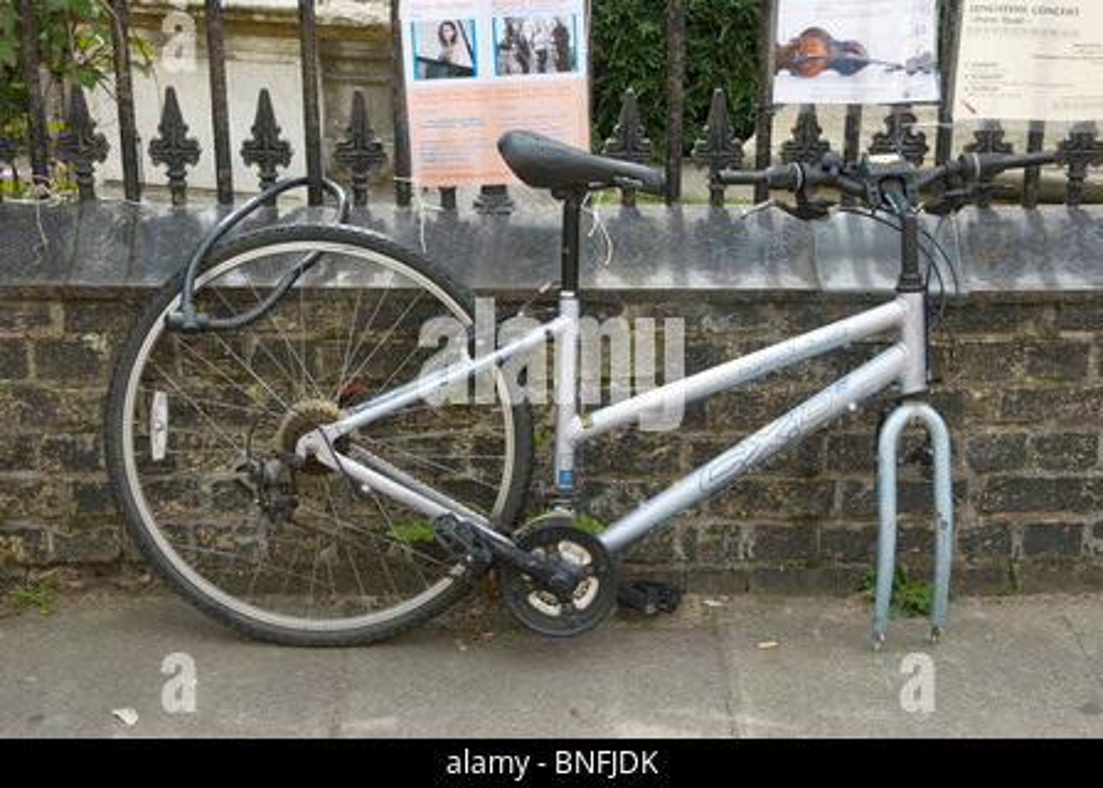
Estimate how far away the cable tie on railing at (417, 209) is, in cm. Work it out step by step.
Endpoints: (397, 176), (425, 253)
Physical size ~ 23.3 cm
Apparent size = sqrt((425 - 397)**2 + (253 - 176)**2) = 82 px
Focal length ~ 1340 px
Depth = focal length * physical size / apparent size = 1340 * 23.3 / 82 = 380.8 cm
